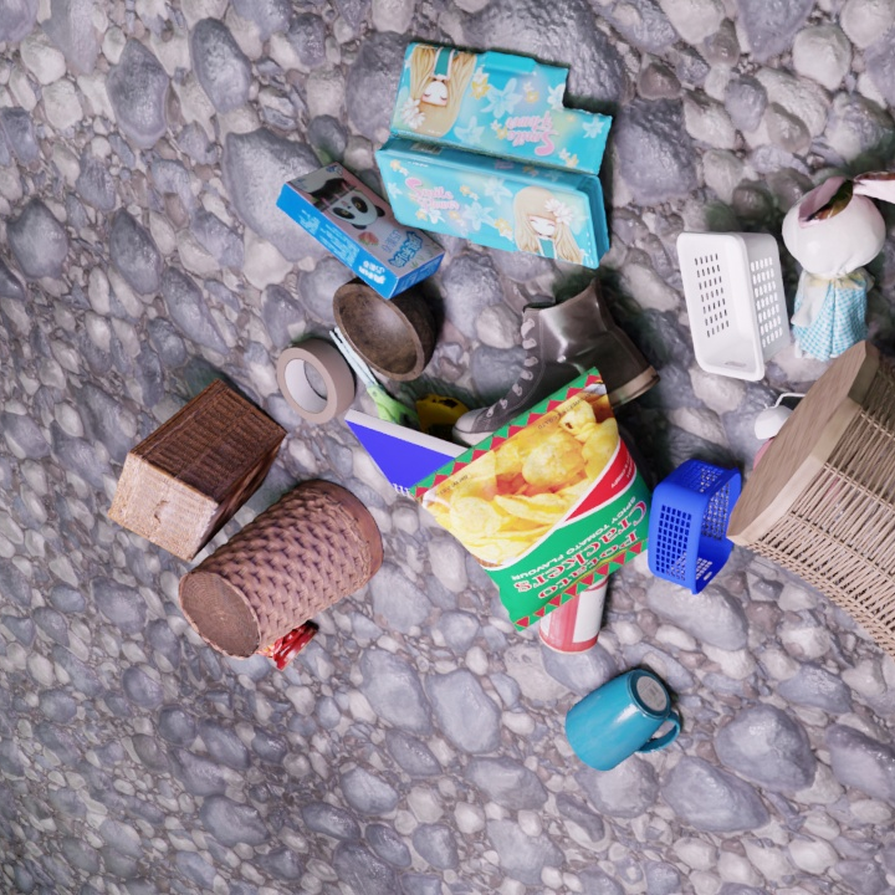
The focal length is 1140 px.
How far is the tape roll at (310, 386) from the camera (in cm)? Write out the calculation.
Endpoints: (315, 337), (315, 423)
True size ≈ 9.8 cm
Apparent size = 423 - 337 = 86 px
Distance = focal length × true size / apparent size = 1140 × 9.8 / 86 = 129.9 cm
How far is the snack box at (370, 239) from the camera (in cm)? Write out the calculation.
Endpoints: (299, 176), (424, 280)
True size ≈ 16.4 cm
Apparent size = √((424 - 299)² + (280 - 176)²) = 163 px
Distance = focal length × true size / apparent size = 1140 × 16.4 / 163 = 114.7 cm
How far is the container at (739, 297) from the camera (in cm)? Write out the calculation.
Endpoints: (726, 232), (746, 381)
True size ≈ 13.0 cm
Apparent size = √((746 - 726)² + (381 - 232)²) = 150 px
Distance = focal length × true size / apparent size = 1140 × 13.0 / 150 = 98.8 cm
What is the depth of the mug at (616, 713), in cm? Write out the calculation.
Endpoints: (570, 746), (672, 695)
True size ≈ 12.7 cm
Apparent size = √((672 - 570)² + (746 - 695)²) = 114 px
Distance = focal length × true size / apparent size = 1140 × 12.7 / 114 = 127.0 cm
